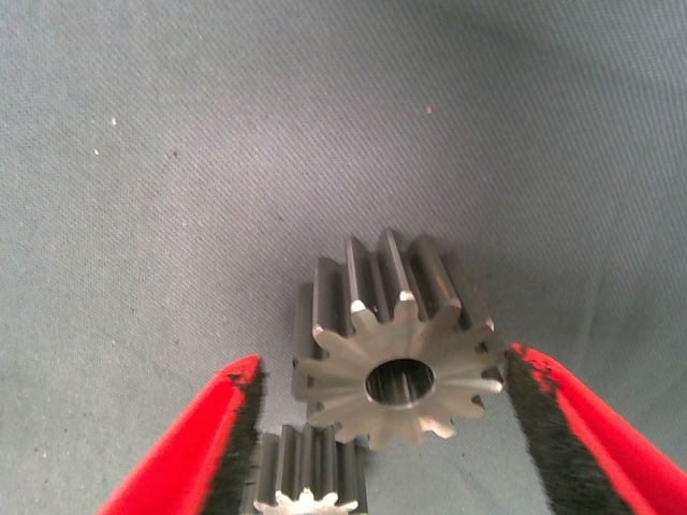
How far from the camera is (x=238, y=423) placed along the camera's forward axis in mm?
72

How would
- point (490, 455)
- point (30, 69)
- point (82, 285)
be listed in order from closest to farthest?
point (30, 69) → point (82, 285) → point (490, 455)

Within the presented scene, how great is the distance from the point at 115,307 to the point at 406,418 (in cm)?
8.2

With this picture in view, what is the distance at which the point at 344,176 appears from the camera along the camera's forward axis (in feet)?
0.319

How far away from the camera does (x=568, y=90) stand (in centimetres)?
9.1

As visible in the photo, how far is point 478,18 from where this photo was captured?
0.270ft

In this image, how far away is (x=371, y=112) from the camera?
9.0 centimetres

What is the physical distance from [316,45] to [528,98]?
0.048 metres

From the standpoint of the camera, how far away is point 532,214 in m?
0.106

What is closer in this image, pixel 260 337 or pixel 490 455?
pixel 260 337

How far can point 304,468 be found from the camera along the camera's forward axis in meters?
0.129

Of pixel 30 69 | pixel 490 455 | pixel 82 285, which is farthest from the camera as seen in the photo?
pixel 490 455

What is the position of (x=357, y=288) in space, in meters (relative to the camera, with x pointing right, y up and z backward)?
(0.002, -0.007, -0.082)

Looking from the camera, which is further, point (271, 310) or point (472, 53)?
point (271, 310)

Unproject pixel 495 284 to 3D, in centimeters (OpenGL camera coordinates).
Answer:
(4.1, -0.9, -11.7)

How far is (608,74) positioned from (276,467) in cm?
14.2

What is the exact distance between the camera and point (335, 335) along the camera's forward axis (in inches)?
3.13

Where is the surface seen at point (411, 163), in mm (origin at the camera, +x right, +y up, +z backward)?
(14, 21, -97)

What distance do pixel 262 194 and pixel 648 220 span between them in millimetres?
101

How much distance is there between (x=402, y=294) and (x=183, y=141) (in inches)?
2.28

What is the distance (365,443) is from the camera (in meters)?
0.147

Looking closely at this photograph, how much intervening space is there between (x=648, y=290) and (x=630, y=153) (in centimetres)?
4.5
